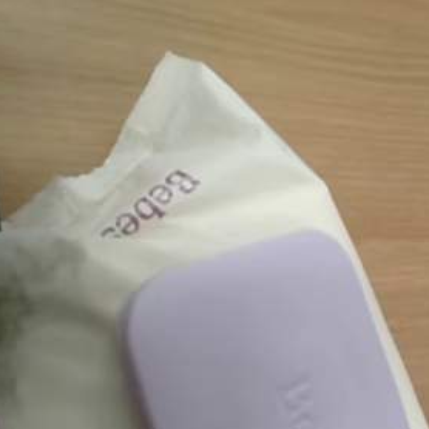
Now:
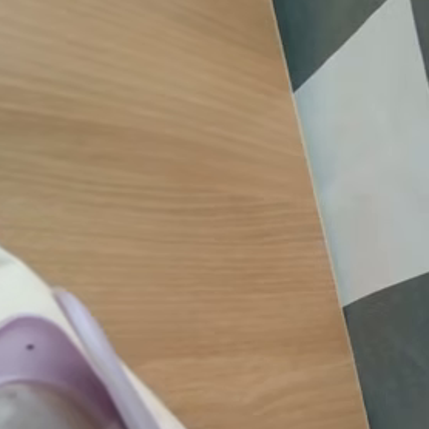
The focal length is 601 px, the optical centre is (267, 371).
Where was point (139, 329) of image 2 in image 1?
[358, 206]
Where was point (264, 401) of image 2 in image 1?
out of view
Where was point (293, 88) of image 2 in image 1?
out of view
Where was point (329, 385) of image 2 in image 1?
out of view
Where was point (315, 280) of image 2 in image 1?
out of view
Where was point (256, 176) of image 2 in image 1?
out of view
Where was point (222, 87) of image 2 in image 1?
out of view
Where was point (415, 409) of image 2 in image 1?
out of view
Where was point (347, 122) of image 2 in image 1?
out of view
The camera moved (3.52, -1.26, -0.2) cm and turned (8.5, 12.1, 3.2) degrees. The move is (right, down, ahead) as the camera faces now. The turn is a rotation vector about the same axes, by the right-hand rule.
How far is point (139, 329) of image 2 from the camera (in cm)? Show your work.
Same point in image 1: (358, 206)
Lens distortion: small
Without the rotation = (358, 206) rotated by (-8.5, -12.1, -3.2) degrees = (223, 299)
Disparity in x = 223 - 139 = 84 px
Pixels from centre = 223 - 267 = -44 px
Depth = (focal length × move right - pixels from centre × move ahead) / disparity = (601 × 3.52 - (-44) × (-0.2)) / 84 = (2115.52 - 8.8) / 84 = 2106.72 / 84 = 25.1 cm
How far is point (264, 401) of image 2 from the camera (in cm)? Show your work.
Same point in image 1: out of view, so can't triangulate
Depth ≈ 28.3 cm
